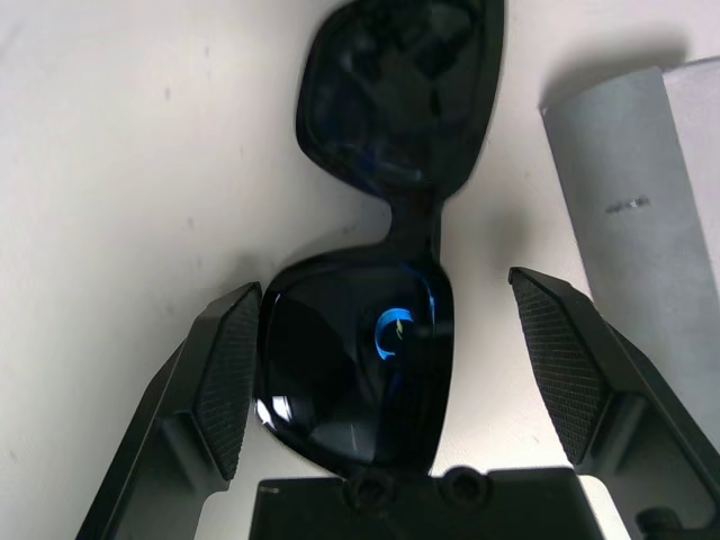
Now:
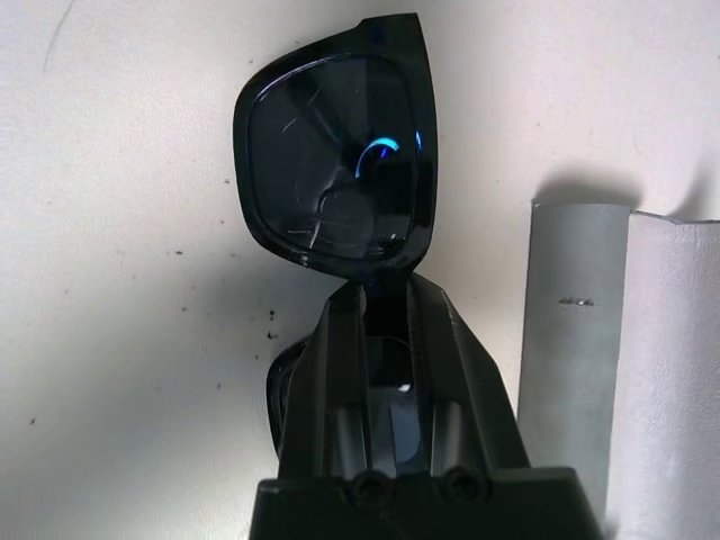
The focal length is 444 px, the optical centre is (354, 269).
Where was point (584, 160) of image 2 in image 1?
[589, 33]
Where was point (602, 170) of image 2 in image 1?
[618, 34]
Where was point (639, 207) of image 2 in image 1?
[687, 57]
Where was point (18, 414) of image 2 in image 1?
hidden
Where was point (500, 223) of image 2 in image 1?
[508, 148]
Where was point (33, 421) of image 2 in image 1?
hidden
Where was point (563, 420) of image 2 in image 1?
[658, 346]
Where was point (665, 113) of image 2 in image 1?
out of view
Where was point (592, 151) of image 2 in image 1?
[596, 17]
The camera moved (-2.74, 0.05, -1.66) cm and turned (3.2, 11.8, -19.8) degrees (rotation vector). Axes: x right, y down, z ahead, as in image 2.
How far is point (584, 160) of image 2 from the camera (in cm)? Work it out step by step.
Match in image 1: (589, 33)
Lens distortion: small
Without the rotation = (589, 33) rotated by (-3.2, -11.8, 19.8) degrees = (533, 151)
Disparity in x = 533 - 584 = -51 px
Pixels from centre = 533 - 354 = 179 px
Depth = (focal length × move right - pixels from centre × move ahead) / disparity = (444 × (-2.74) - 179 × (-1.66)) / (-51) = (-1216.56 - (-297.14)) / (-51) = -919.42 / (-51) = 18.0 cm
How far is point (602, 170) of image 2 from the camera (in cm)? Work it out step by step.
Match in image 1: (618, 34)
Lens distortion: small
Without the rotation = (618, 34) rotated by (-3.2, -11.8, 19.8) degrees = (554, 162)
Disparity in x = 554 - 602 = -48 px
Pixels from centre = 554 - 354 = 200 px
Depth = (focal length × move right - pixels from centre × move ahead) / disparity = (444 × (-2.74) - 200 × (-1.66)) / (-48) = (-1216.56 - (-332)) / (-48) = -884.56 / (-48) = 18.4 cm
